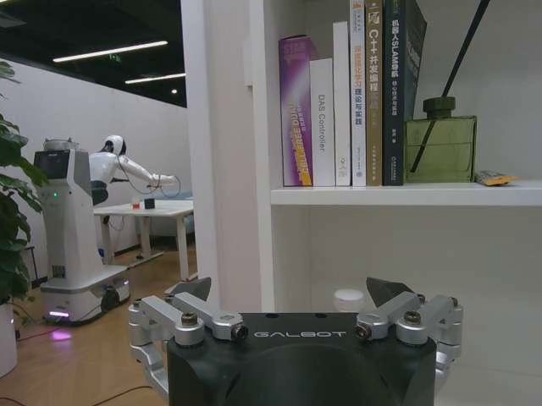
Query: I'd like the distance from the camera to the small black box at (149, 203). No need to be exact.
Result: It's about 3.24 metres away.
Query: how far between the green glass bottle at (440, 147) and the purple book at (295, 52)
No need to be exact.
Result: Around 0.24 metres.
